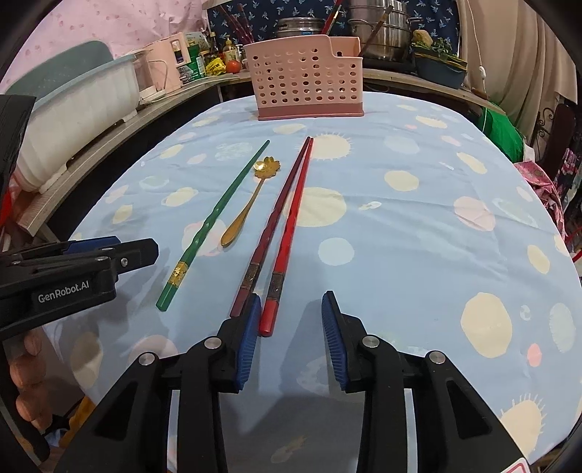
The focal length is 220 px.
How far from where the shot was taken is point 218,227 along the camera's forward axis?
0.18 m

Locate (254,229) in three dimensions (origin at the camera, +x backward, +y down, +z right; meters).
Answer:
(-0.174, -0.012, -0.030)

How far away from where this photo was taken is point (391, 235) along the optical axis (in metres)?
0.15

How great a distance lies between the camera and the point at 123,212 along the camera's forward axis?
0.742ft

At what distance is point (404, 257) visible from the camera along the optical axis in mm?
141

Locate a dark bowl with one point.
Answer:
[440,69]

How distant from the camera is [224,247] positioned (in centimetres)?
16.6

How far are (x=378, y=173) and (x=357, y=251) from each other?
4.06 inches

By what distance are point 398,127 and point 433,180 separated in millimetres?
143

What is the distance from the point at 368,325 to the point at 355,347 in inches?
1.70

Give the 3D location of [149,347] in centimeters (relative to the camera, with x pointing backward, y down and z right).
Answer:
(-11.7, 6.9, -9.6)

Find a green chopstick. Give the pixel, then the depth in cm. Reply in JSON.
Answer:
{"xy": [210, 221], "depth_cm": 18.6}

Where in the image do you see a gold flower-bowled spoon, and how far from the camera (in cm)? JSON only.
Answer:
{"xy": [251, 200], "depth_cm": 19.9}

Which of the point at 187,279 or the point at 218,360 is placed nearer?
the point at 218,360

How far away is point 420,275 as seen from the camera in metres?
0.13

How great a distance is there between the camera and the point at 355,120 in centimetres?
30.0

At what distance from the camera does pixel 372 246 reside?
15.1cm

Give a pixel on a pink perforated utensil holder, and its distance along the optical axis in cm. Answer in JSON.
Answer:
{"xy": [307, 78], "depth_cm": 28.2}

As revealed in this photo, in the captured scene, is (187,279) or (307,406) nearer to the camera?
(307,406)

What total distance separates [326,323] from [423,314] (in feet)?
0.20

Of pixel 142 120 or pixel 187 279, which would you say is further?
pixel 142 120

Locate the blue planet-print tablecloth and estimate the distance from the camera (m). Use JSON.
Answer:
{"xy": [418, 233], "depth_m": 0.152}
